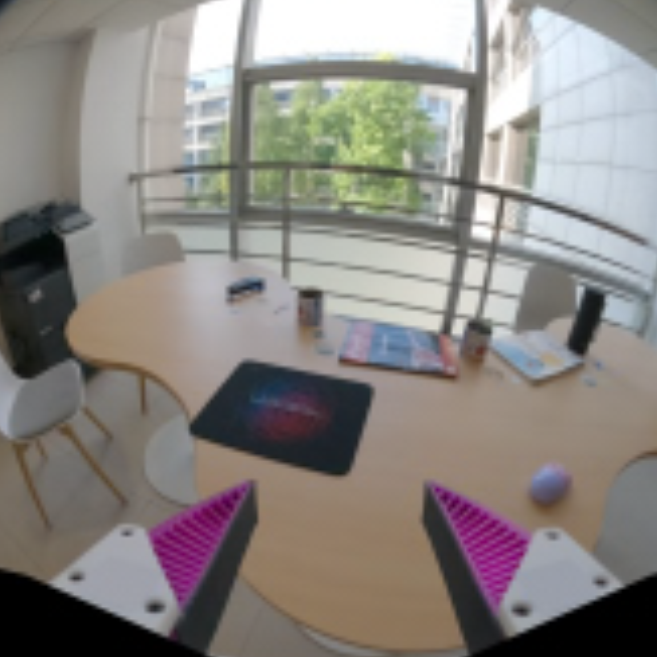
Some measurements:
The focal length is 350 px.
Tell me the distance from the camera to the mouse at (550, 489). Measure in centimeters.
The depth is 43.8 centimetres.
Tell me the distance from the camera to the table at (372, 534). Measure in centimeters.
The depth is 41.8 centimetres.
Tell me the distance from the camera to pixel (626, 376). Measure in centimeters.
The depth is 79.2 centimetres.
